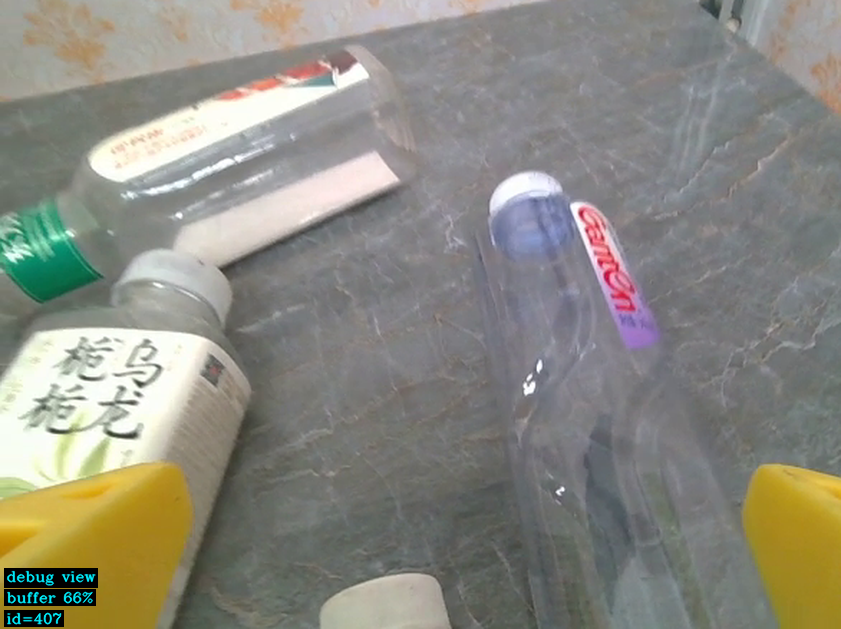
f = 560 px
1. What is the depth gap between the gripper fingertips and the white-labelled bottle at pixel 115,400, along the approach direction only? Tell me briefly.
2.4 inches in the pointing direction.
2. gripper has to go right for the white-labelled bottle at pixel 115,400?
no
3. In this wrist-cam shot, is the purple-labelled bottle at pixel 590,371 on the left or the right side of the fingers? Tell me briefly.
It's right for the purple-labelled bottle at pixel 590,371.
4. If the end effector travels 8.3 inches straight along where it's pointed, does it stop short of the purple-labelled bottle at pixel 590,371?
no
